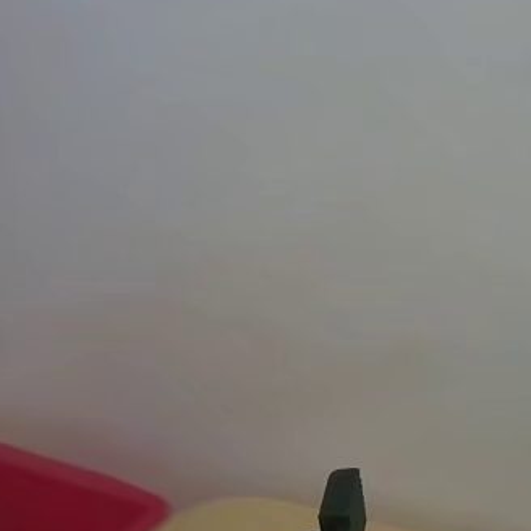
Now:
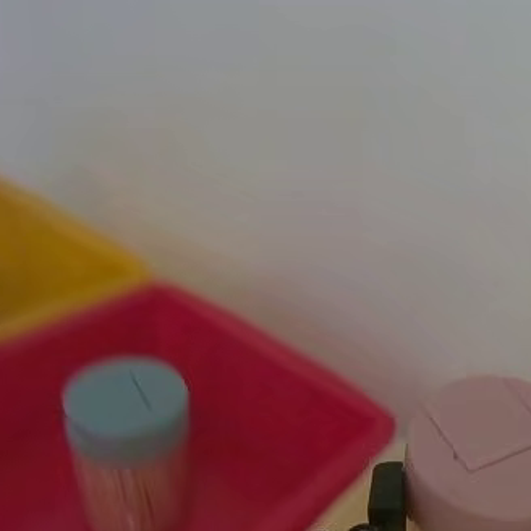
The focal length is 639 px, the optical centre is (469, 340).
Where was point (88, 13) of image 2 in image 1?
out of view
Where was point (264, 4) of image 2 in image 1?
out of view
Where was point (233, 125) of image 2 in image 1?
out of view
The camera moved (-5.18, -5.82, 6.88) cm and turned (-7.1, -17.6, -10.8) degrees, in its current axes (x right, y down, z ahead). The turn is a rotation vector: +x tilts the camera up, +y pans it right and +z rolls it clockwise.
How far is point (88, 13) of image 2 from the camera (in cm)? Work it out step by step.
Same point in image 1: out of view, so can't triangulate
Estimated depth ≈ 45.9 cm
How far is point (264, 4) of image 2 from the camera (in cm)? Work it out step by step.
Same point in image 1: out of view, so can't triangulate
Estimated depth ≈ 39.6 cm
